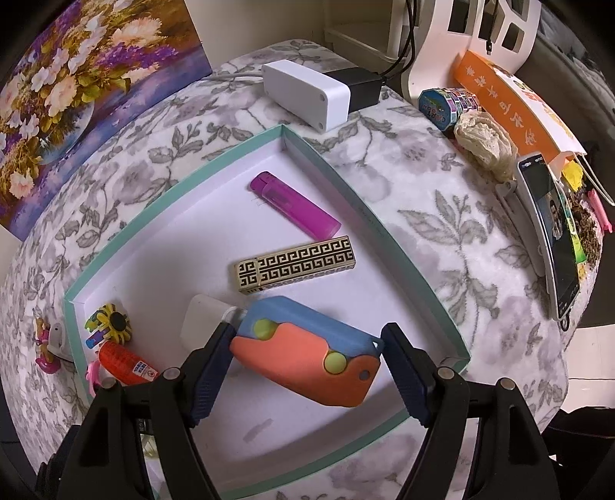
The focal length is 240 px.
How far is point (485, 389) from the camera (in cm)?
6.1
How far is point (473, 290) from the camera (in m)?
0.15
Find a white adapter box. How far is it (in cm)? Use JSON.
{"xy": [303, 90], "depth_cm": 17.8}
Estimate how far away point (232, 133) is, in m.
0.22
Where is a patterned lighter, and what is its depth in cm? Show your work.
Position in the image: (296, 265)
Endpoints: (234, 279), (353, 250)
Apparent size = √((353 - 234)² + (279 - 250)²) = 122 px
Real size ≈ 8.1 cm
Distance = focal length · real size / apparent size = 240 · 8.1 / 122 = 15.9 cm
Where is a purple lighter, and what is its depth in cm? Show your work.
Position in the image: (296, 205)
Endpoints: (285, 217), (302, 195)
Apparent size = √((302 - 285)² + (217 - 195)²) = 28 px
Real size ≈ 2.1 cm
Distance = focal length · real size / apparent size = 240 · 2.1 / 28 = 18.0 cm
